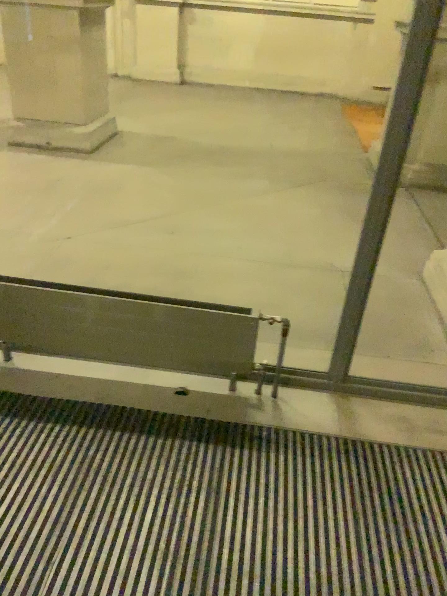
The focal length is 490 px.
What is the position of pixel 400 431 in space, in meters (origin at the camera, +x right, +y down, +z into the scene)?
(0.70, 0.55, 1.94)

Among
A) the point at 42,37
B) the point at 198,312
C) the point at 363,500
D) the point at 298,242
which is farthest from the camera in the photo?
the point at 42,37

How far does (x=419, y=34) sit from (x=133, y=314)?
1.33 meters

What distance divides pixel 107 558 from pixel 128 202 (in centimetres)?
280

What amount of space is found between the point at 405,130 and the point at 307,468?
119 cm

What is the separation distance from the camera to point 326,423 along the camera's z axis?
6.37ft

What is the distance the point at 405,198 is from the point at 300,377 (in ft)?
9.16

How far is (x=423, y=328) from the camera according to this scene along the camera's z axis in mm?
2582

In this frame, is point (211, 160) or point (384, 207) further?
point (211, 160)

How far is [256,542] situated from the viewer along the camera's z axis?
59.2 inches

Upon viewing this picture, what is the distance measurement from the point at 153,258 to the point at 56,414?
1.37m

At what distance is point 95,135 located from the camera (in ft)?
15.8

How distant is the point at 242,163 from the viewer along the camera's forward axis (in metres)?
4.78

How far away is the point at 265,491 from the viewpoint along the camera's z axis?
5.46ft

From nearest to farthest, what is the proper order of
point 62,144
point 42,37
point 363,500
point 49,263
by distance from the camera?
1. point 363,500
2. point 49,263
3. point 42,37
4. point 62,144

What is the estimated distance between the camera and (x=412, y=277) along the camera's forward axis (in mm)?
3045

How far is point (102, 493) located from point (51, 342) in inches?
27.7

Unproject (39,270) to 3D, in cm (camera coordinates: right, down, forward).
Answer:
(-106, -12, 285)

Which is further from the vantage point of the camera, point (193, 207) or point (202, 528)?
point (193, 207)

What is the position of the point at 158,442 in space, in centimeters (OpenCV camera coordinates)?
(-24, 55, 181)

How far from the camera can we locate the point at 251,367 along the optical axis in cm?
205

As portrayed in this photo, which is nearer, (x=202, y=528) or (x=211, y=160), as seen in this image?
(x=202, y=528)

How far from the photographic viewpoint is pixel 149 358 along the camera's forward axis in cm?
204
